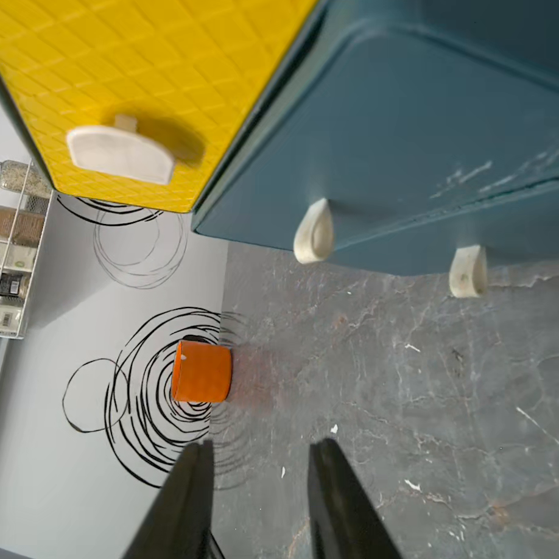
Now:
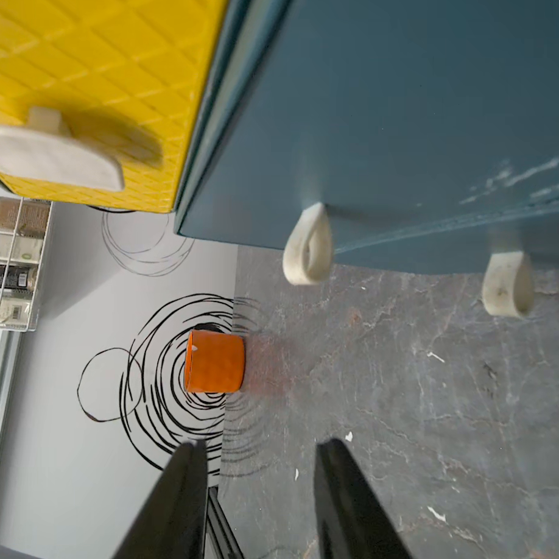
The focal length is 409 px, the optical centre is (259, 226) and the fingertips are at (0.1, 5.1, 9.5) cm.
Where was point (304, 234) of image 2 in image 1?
[311, 223]
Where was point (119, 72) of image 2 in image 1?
[197, 92]
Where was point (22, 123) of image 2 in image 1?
[109, 125]
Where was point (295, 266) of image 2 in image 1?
[305, 246]
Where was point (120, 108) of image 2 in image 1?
[186, 117]
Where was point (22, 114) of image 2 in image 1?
[107, 119]
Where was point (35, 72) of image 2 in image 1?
[134, 88]
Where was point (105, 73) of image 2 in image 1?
[187, 92]
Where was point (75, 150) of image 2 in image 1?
[148, 147]
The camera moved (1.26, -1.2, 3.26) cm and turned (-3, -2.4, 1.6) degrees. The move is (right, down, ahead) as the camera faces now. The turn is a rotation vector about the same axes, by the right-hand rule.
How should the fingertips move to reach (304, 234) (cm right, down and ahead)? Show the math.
In image 1: (311, 223)
Lens distortion: small
Corrected for the turn = (311, 223) rotated by (3, 2.4, -1.6) degrees = (328, 200)
Disparity in y = 200 - 234 = -34 px
Pixels from centre = 200 - 226 = -26 px
Depth = (focal length * move down - pixels from centre * move ahead) / disparity = (409 * (-1.2) - (-26) * 3.26) / (-34) = (-490.8 - (-84.76)) / (-34) = -406.04 / (-34) = 11.9 cm
Right of the camera = (x - centre x) * depth / focal length = (304 - 259) * 11.9 / 409 = 1.3 cm
Down from the camera = (y - centre y) * depth / focal length = (234 - 226) * 11.9 / 409 = 0.2 cm
From the fingertips = (right, down, depth) - fingertips = (1.3, 0.2, 11.9) - (0.1, 5.1, 9.5) = (1.2, -4.9, 2.4) cm
Between the fingers? no
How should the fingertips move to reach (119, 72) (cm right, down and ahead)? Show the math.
In image 1: (197, 92)
Lens distortion: small
Corrected for the turn = (197, 92) rotated by (3, 2.4, -1.6) degrees = (209, 70)
Disparity in x = 209 - 119 = 90 px
Pixels from centre = 209 - 259 = -50 px
Depth = (focal length * move right - pixels from centre * move ahead) / disparity = (409 * 1.26 - (-50) * 3.26) / 90 = (515.34 - (-163)) / 90 = 678.34 / 90 = 7.5 cm
Right of the camera ~ -2.6 cm
Down from the camera ~ -2.6 cm
From the fingertips = (right, down, depth) - fingertips = (-2.6, -2.6, 7.5) - (0.1, 5.1, 9.5) = (-2.7, -7.7, -2.0) cm
Between the fingers? no
